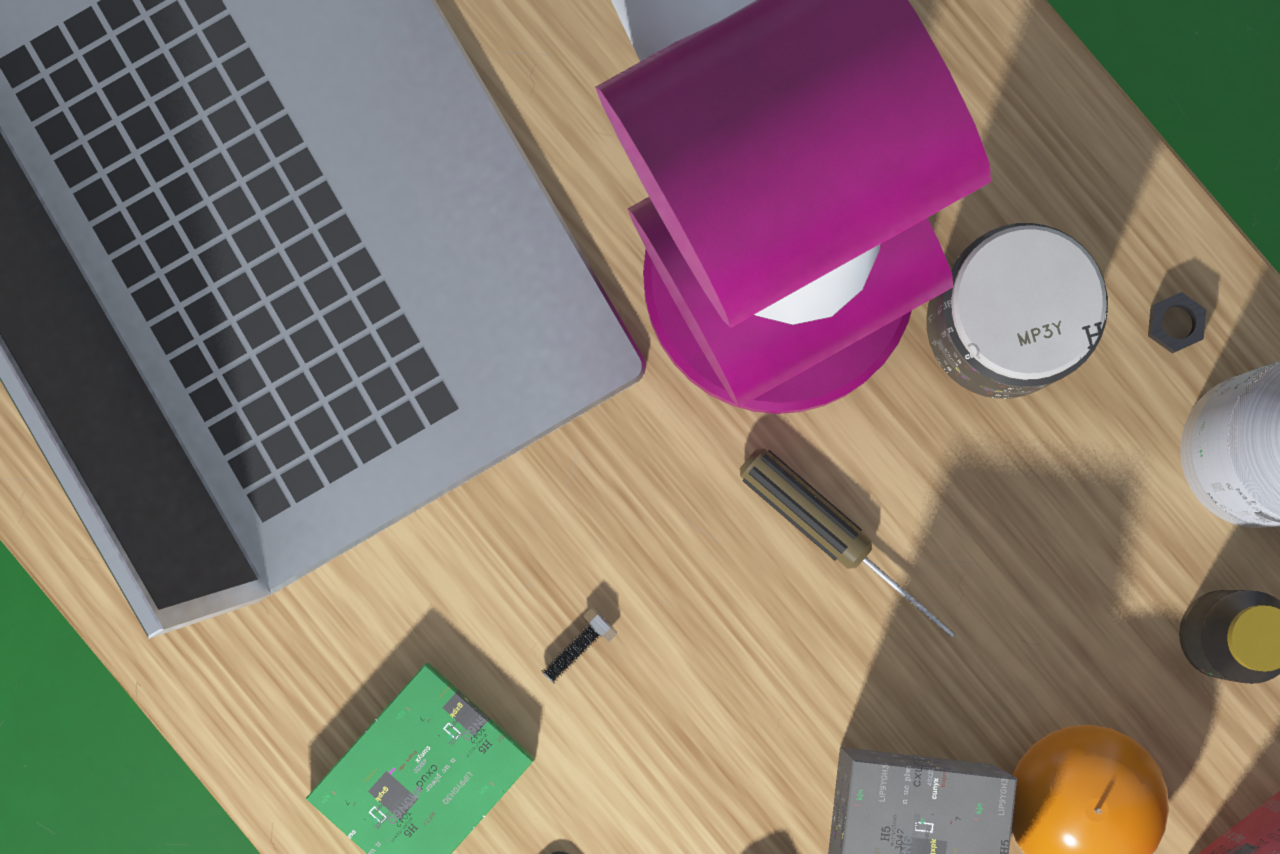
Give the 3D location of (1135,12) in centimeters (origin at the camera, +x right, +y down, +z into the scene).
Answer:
(36.4, -30.5, 261.5)

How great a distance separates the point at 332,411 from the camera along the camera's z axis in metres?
1.743

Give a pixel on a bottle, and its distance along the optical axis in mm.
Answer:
(1233,635), 1627 mm

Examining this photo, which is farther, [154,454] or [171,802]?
[171,802]

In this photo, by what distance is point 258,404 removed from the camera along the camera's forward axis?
5.716ft

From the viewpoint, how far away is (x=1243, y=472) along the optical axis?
62.26 inches

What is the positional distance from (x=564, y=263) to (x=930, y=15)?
219 millimetres

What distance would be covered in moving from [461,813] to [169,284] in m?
0.296

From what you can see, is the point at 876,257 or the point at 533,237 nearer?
the point at 876,257

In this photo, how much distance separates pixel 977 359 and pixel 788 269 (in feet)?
1.193

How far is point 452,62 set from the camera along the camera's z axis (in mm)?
1750

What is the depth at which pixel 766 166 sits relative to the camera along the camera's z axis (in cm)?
125.5

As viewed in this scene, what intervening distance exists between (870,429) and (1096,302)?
0.174m

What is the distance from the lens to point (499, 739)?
1.721 metres

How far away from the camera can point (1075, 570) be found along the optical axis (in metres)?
1.749

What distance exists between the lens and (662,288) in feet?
5.646

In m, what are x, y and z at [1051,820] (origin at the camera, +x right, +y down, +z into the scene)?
(0.194, 0.186, 1.678)

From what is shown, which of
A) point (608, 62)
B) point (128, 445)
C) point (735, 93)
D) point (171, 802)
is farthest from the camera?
point (171, 802)

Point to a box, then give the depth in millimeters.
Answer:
(421,772), 1720 millimeters
